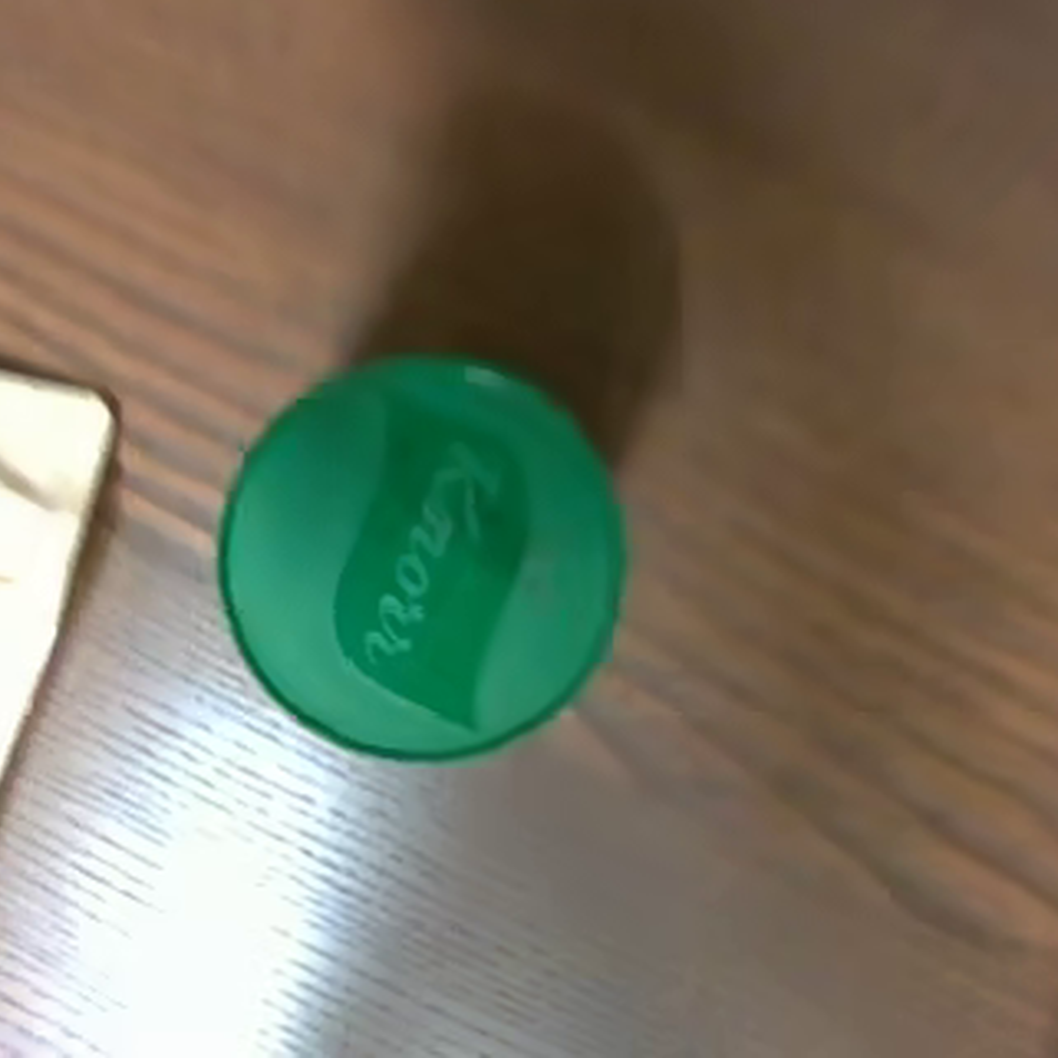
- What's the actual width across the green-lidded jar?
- 64 mm
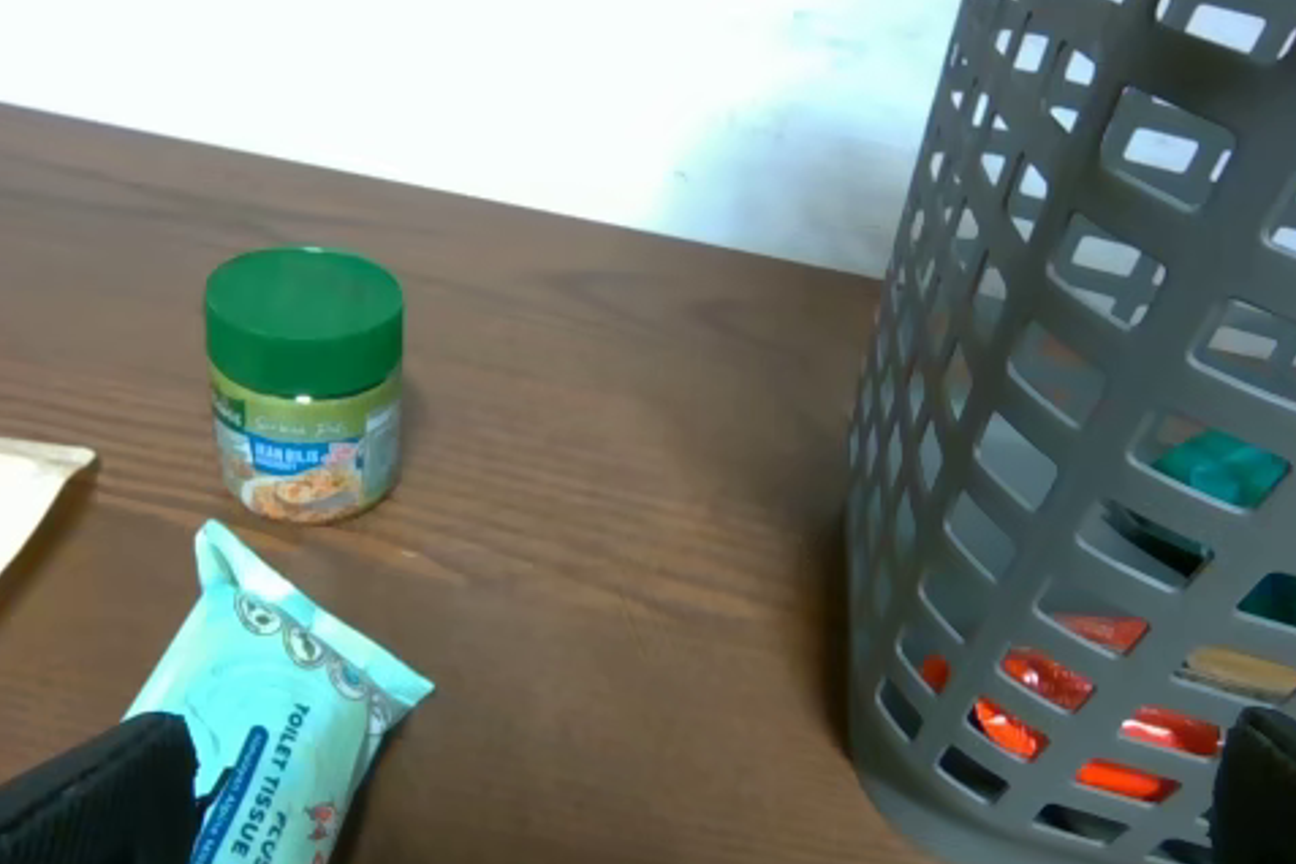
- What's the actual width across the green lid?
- 61 mm
